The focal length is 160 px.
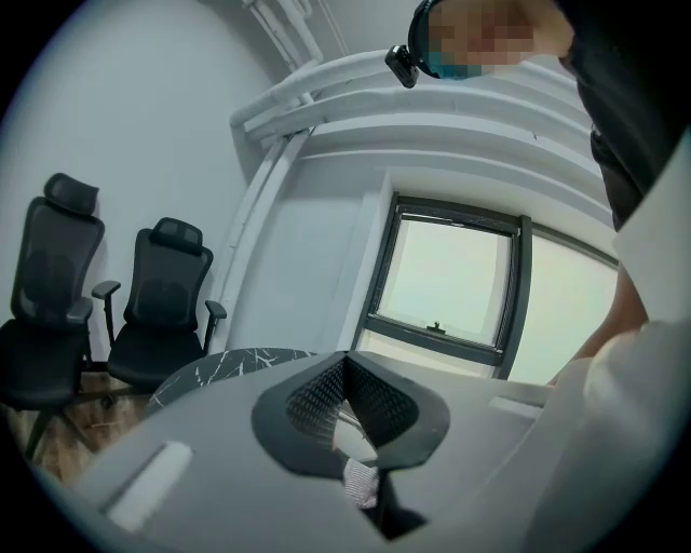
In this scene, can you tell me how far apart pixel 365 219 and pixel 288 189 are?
721 millimetres

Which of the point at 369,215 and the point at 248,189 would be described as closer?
the point at 369,215

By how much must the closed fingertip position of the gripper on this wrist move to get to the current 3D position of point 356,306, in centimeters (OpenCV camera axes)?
(5.4, 13.0, 76.5)

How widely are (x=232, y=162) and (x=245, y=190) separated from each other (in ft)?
0.84

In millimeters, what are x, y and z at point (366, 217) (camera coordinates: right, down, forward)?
(111, -289, 824)

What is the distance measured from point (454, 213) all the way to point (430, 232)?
20.8 cm

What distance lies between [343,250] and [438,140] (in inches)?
35.33

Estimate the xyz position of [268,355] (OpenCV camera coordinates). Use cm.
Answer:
(-30.6, 33.1, 56.9)

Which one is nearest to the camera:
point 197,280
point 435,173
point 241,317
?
point 435,173

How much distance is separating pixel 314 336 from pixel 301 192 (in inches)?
37.65

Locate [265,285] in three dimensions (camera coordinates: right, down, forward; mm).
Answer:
(-540, 88, 1027)

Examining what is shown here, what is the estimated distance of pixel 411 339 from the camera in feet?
2.95

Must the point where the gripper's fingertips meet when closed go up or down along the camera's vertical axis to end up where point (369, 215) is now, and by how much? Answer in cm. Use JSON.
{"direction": "up", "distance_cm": 35.4}

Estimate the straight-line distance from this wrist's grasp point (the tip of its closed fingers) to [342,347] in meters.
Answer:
0.80

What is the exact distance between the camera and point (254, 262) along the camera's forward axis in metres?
1.11

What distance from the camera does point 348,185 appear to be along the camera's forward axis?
36.83 inches

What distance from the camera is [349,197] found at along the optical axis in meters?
0.92

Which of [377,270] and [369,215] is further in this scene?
[377,270]

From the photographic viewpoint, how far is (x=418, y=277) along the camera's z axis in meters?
1.01

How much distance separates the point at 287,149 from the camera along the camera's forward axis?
35.73 inches

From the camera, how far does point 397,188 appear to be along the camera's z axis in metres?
1.03

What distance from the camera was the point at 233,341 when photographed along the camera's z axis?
107.0 cm

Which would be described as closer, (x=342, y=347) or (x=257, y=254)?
(x=342, y=347)

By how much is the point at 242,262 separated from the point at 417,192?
3.992 feet

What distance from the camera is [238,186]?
3.583ft

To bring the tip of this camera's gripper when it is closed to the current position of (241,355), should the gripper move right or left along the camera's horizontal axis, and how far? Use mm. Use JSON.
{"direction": "left", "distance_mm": 385}

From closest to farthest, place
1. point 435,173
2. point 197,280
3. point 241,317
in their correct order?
point 435,173
point 197,280
point 241,317
